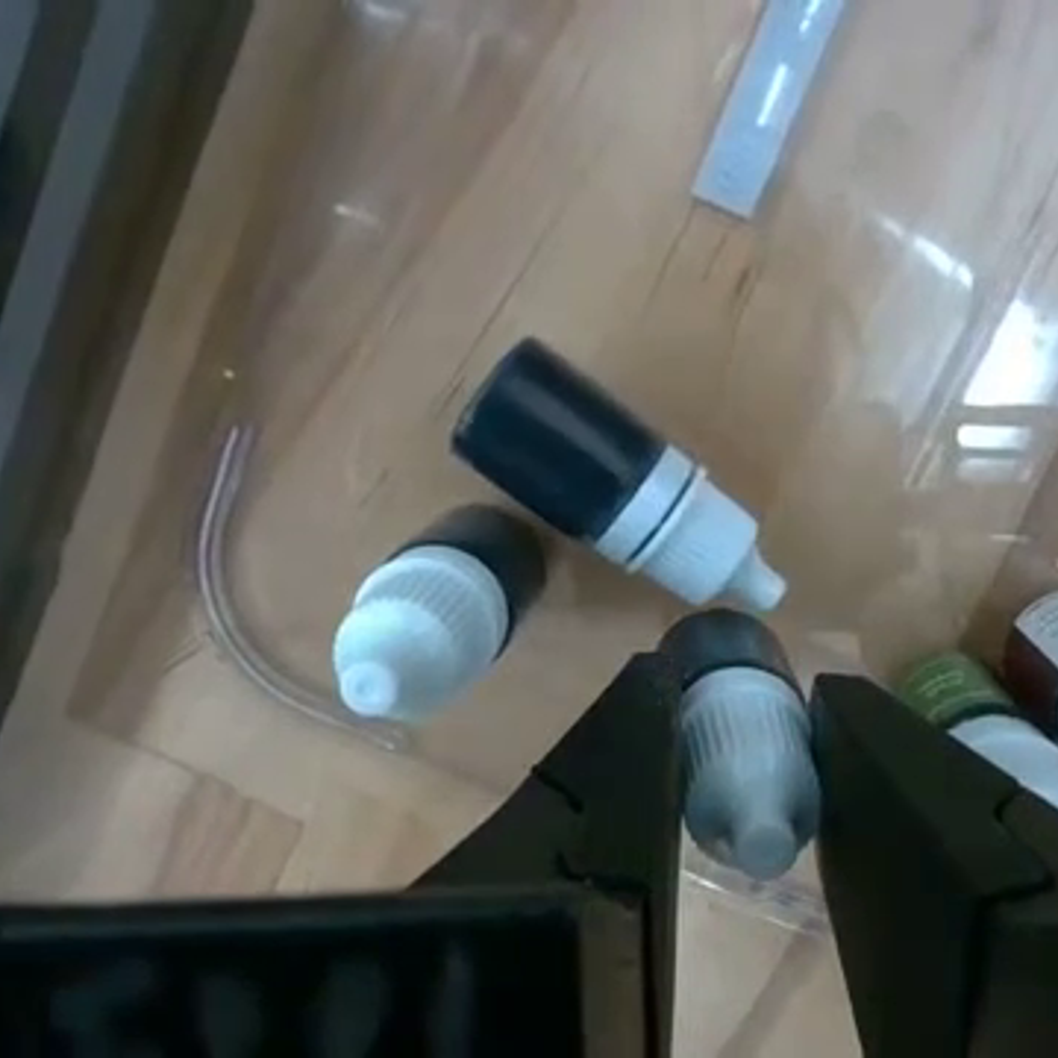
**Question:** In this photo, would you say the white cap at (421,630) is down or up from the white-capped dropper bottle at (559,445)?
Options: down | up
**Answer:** down

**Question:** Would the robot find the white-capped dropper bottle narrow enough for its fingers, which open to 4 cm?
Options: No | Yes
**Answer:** Yes

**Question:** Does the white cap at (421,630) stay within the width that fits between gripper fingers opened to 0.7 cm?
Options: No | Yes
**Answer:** No

